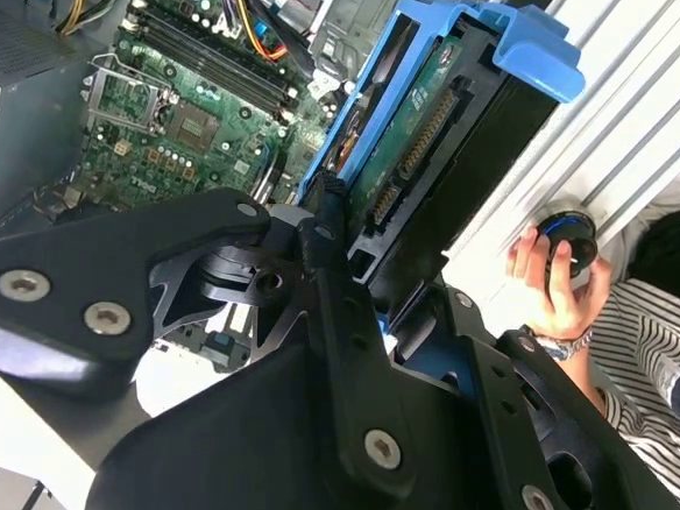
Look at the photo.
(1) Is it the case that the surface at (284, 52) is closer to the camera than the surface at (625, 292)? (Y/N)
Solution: Y
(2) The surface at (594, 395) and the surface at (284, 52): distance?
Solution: 60.7 centimetres
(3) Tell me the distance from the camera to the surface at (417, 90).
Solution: 12.9 centimetres
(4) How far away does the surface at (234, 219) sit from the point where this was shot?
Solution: 10.4 centimetres
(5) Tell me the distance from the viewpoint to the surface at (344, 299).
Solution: 9.1 centimetres
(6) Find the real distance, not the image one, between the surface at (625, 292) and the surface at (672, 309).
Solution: 7.2 centimetres
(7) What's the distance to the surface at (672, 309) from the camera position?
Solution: 65.3 centimetres
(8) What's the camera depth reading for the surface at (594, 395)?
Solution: 65.0 centimetres
